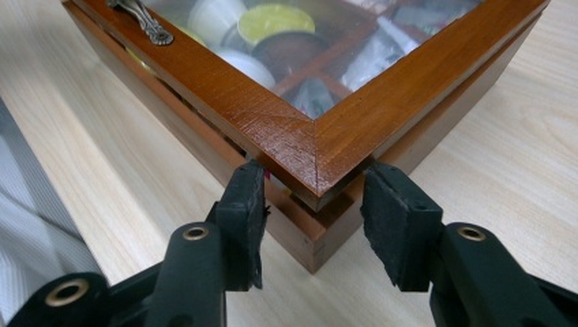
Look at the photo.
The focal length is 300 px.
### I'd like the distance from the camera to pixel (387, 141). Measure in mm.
I'd estimate 91 millimeters.

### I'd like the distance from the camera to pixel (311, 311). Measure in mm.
I'd estimate 137 millimeters.

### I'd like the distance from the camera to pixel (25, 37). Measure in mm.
I'd estimate 286 millimeters.

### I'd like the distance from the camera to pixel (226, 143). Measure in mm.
I'd estimate 112 millimeters.

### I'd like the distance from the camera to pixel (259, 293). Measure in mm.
I'd estimate 143 millimeters.

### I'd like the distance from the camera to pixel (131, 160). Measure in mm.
I'd estimate 193 millimeters.

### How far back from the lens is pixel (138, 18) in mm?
139 millimeters from the camera.

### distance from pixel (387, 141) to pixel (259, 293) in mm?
It's about 98 millimeters.

